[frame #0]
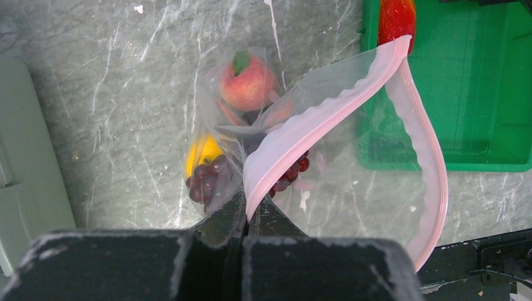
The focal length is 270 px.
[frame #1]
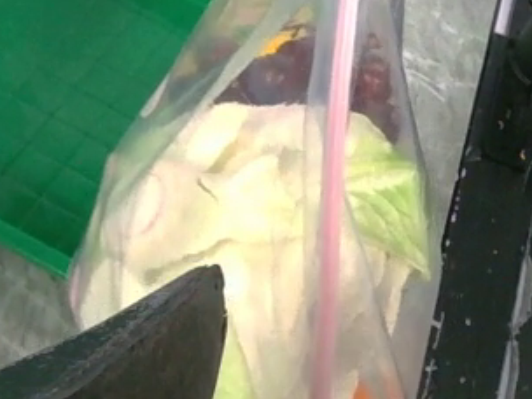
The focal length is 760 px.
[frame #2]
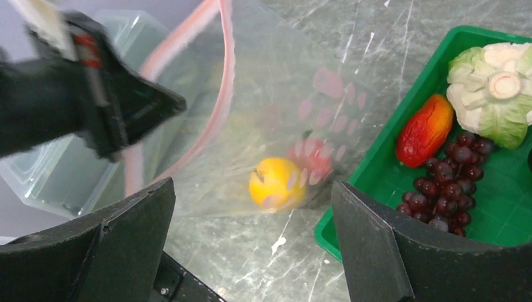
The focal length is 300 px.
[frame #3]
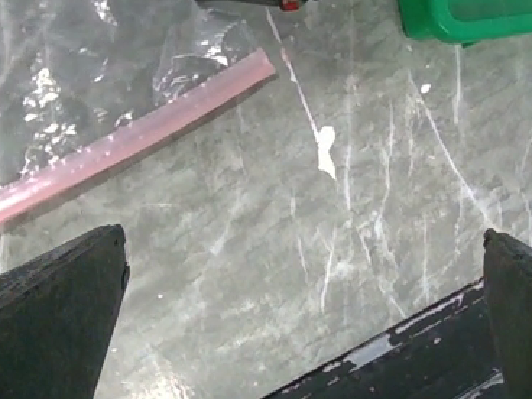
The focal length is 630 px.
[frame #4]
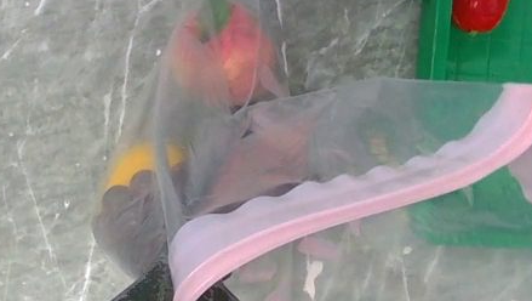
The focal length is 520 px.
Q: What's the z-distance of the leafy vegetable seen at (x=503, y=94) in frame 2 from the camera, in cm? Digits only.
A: 34.9
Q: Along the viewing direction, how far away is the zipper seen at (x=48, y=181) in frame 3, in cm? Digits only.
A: 35.0
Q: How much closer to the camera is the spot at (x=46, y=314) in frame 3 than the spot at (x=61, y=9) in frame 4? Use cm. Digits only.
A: 29.7
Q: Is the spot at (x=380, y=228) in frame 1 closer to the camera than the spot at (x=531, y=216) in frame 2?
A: yes
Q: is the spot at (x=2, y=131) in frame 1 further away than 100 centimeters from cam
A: no
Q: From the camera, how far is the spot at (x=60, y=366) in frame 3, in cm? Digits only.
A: 12.0
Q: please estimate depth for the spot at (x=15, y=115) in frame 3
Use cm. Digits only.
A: 34.7
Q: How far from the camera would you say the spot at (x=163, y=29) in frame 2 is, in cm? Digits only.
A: 60.7
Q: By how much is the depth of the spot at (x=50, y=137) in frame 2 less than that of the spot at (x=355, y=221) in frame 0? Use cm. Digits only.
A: 22.4
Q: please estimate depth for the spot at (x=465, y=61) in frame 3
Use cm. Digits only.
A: 41.7
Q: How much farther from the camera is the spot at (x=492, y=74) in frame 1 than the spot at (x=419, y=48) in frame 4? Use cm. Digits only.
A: 15.6
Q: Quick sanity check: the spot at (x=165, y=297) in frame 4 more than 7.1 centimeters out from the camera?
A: yes
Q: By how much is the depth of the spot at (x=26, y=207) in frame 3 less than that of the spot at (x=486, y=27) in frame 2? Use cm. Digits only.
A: 12.6
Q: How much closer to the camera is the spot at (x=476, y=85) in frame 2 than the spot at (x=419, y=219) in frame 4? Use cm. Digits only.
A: 8.0
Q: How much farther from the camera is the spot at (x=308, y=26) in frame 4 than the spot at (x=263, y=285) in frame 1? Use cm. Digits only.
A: 23.1
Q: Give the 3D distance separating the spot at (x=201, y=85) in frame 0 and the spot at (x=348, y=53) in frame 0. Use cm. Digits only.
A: 21.7
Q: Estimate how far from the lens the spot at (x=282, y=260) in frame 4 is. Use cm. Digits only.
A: 43.7
